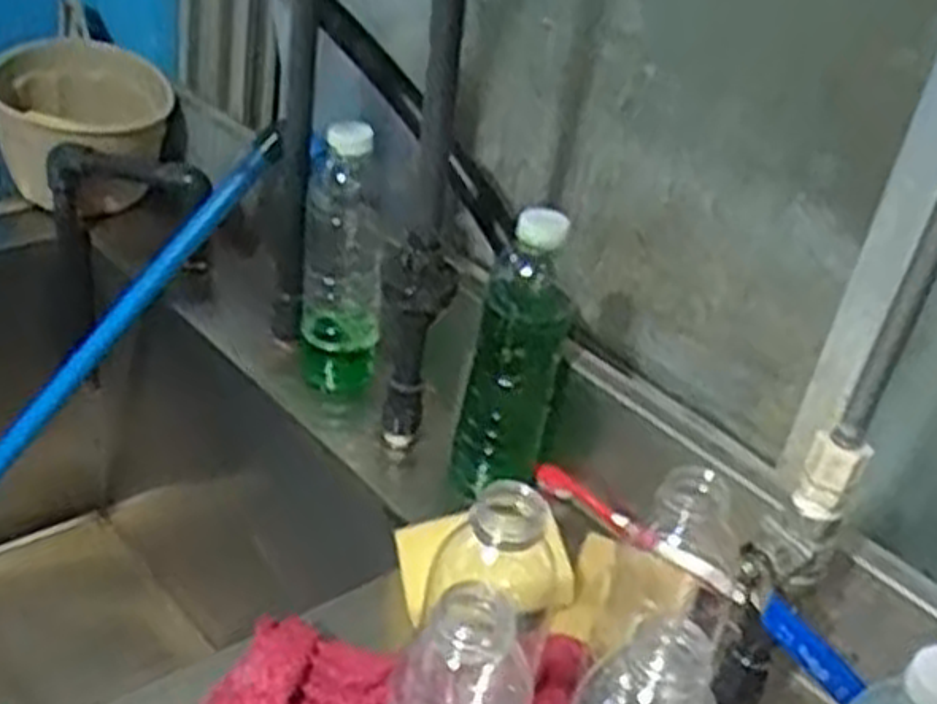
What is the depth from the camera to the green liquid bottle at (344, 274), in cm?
89.2
